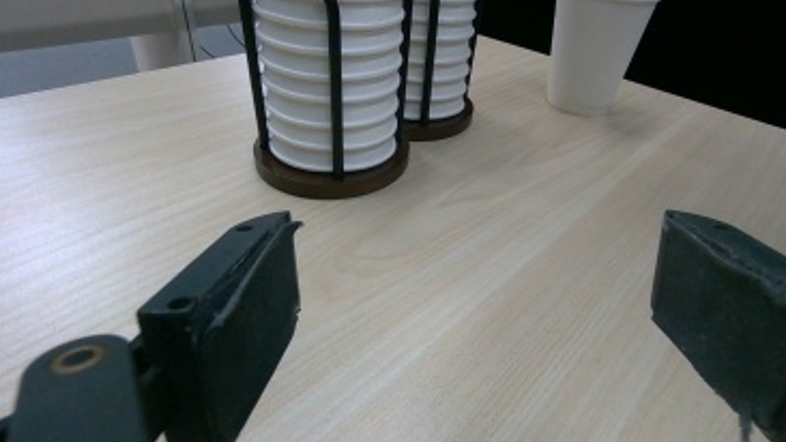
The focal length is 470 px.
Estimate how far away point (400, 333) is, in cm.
21.0
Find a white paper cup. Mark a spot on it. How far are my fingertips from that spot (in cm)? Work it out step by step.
Where the fingertips would meet: at (482, 228), depth ≈ 11.2 cm
White paper cup: at (602, 11), depth ≈ 37.8 cm
Ahead = object depth − fingertip depth = 37.8 − 11.2 = 26.6 cm
Right of the fingertips ≈ 12.4 cm
Down from the fingertips ≈ -16.1 cm
Straight-line distance = √(ahead² + right² + down²) = √(26.6² + 12.4² + (-16.1)²) = 33.5 cm
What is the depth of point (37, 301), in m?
0.205
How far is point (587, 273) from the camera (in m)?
0.256
